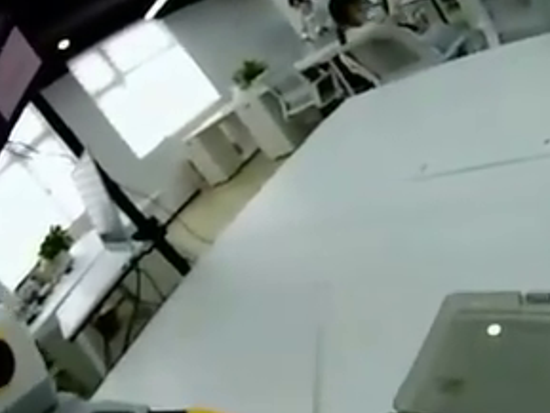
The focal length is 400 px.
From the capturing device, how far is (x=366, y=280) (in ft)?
1.449

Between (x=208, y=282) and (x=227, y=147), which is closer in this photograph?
(x=208, y=282)

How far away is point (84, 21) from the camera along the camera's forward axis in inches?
173.50

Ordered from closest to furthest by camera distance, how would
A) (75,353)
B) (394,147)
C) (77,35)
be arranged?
1. (394,147)
2. (75,353)
3. (77,35)

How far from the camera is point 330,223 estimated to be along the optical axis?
2.013ft

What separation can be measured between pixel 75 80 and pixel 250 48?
9.229ft

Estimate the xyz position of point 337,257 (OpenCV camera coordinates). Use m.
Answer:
(0.082, 0.067, 0.518)

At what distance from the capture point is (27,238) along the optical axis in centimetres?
421.3

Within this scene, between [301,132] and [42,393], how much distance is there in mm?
3949

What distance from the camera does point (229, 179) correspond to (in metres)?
5.014

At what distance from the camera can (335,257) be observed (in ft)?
1.715

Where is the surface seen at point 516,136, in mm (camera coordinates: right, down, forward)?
(335, -112, 491)

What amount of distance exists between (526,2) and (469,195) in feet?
4.573

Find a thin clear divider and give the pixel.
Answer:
(318, 377)

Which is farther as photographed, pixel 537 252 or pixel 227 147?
pixel 227 147

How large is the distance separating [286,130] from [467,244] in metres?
3.645

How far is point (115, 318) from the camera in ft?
10.266

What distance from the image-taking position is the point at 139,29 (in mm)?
5356
